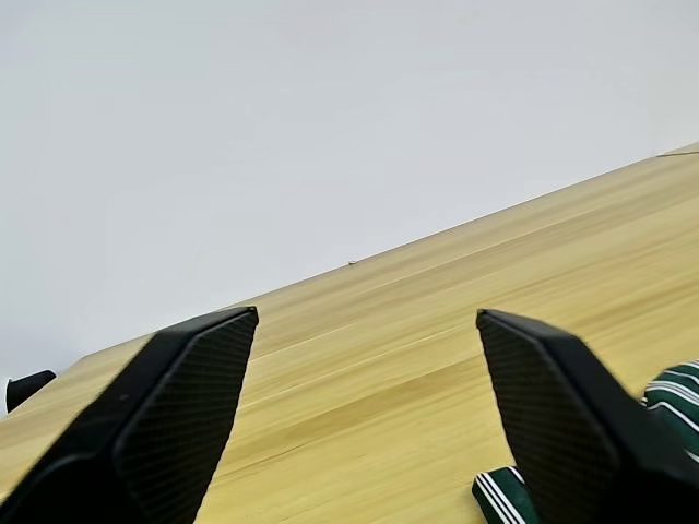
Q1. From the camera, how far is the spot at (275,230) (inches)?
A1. It's 31.2 inches away.

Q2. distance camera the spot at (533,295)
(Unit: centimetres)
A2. About 45.1 centimetres from the camera.

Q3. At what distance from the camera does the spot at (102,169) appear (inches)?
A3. I'd estimate 27.6 inches.

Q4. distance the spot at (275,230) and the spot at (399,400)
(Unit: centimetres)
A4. Roughly 56.7 centimetres.

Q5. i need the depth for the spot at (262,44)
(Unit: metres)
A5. I'd estimate 0.682 metres.

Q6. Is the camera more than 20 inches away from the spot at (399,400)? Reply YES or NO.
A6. NO

